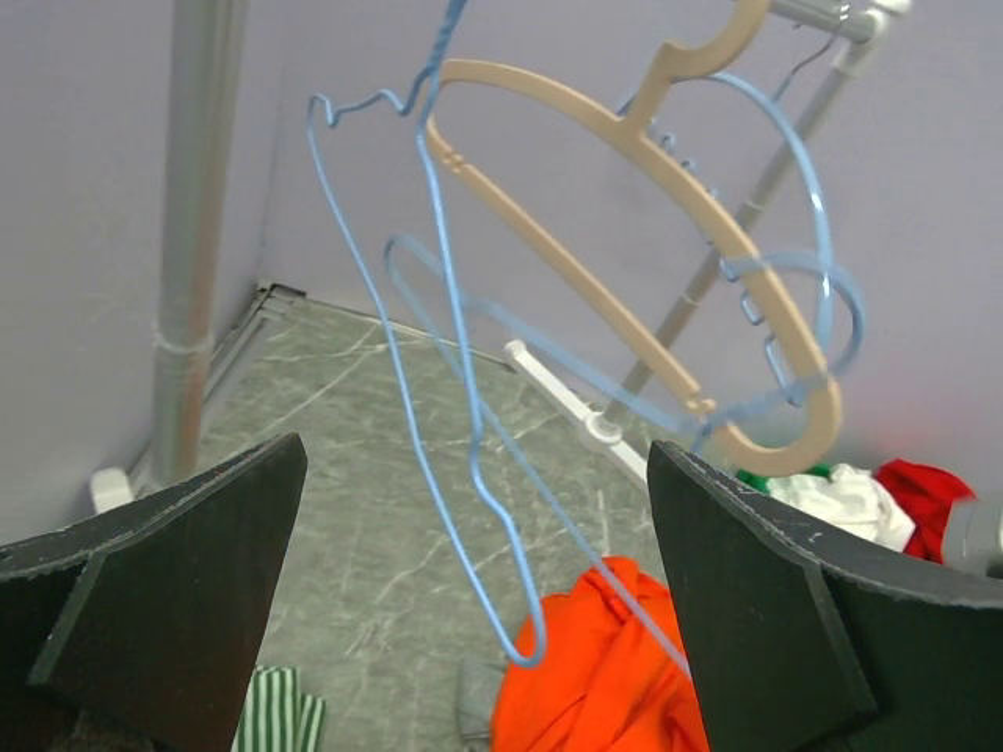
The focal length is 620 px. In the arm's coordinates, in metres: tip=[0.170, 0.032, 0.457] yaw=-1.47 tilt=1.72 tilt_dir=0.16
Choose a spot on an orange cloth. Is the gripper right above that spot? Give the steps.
Orange cloth: pixel (604, 693)
Going straight down, the gripper lands: below the picture
Gap right in the picture ≈ 0.240 m
Gap up in the picture ≈ 0.112 m
Picture right, in the arm's axes = (cos(yaw), sin(yaw)) = (cos(-1.47), sin(-1.47)) = (0.101, -0.995)
Picture up, in the arm's axes = (-sin(yaw), cos(yaw)) = (0.995, 0.101)
Move = gap right · picture right + gap up · picture up = 0.240 · (0.101, -0.995) + 0.112 · (0.995, 0.101) = (0.136, -0.227) m
New position = tip + move = (0.170, 0.032) + (0.136, -0.227) = (0.306, -0.195) m
Distance to move = √(0.136² + (-0.227)²) = 0.265 m
Lined up (within 0.02 m)? 0.265 ≥ 0.02, so no
